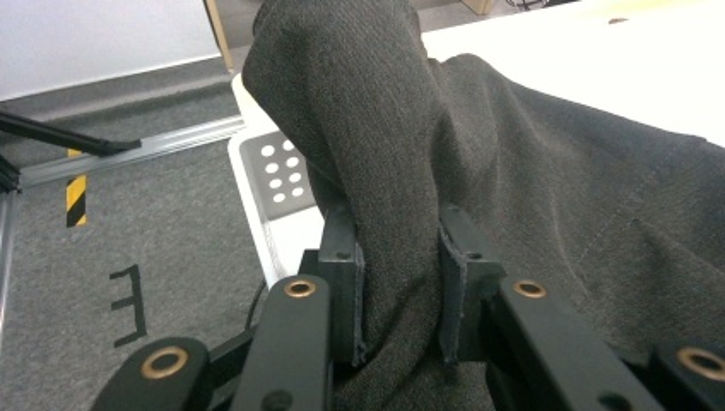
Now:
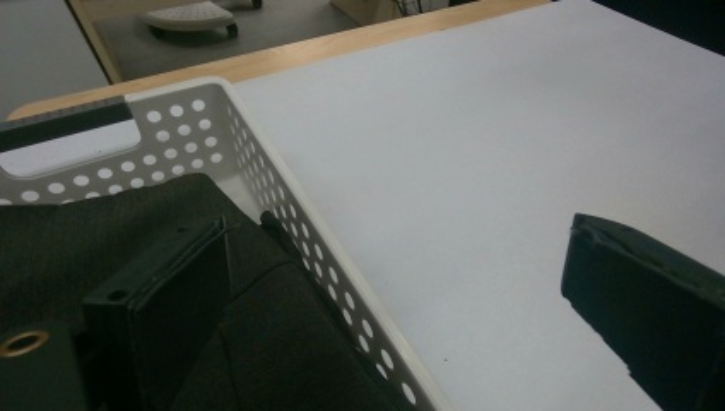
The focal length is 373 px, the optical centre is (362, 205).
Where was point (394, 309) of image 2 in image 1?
hidden
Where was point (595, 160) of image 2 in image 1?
out of view
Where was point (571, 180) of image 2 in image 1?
out of view
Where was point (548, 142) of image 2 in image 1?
out of view
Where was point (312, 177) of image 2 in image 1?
hidden
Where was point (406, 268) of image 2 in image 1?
hidden
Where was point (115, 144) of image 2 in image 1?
hidden
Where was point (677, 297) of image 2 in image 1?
on the gripper
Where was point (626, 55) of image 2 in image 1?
out of view
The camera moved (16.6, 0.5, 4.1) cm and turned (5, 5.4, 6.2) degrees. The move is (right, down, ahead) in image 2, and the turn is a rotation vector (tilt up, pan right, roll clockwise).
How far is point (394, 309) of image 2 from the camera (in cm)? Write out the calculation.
Same point in image 1: hidden, so can't triangulate
Depth by eye ≈ 24.1 cm
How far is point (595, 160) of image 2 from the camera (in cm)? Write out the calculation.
Same point in image 1: out of view, so can't triangulate
Depth by eye ≈ 34.4 cm
